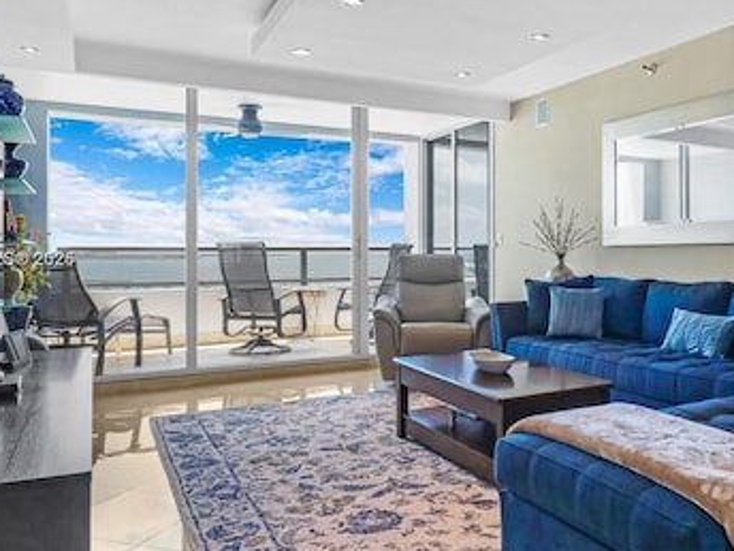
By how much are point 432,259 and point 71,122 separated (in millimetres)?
3354

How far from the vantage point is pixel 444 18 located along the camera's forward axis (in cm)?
383

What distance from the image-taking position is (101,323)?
18.3ft

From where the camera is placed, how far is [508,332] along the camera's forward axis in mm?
4880

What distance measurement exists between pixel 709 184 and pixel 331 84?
320cm

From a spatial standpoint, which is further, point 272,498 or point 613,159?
point 613,159

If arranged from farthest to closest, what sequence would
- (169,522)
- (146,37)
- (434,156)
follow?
(434,156), (146,37), (169,522)

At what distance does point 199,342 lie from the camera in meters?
6.31

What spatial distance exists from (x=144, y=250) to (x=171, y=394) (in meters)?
1.39

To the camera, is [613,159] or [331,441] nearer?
[331,441]

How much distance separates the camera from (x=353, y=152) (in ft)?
21.1

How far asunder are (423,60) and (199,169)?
225cm

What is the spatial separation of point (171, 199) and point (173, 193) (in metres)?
0.08

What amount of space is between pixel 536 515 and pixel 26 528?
1386mm

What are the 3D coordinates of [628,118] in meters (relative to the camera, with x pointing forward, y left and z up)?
(5.09, -2.02, 1.21)

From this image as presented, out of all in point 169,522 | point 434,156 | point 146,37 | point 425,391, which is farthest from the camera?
point 434,156

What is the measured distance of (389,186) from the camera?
7384mm

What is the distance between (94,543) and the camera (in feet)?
9.36

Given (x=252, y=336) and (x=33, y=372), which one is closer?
(x=33, y=372)

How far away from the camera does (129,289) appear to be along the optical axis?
246 inches

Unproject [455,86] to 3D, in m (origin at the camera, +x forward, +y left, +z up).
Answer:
(5.79, -0.76, 1.60)

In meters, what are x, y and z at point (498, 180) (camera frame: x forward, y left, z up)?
(6.88, -1.34, 0.96)

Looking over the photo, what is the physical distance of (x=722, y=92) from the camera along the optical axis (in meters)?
4.24
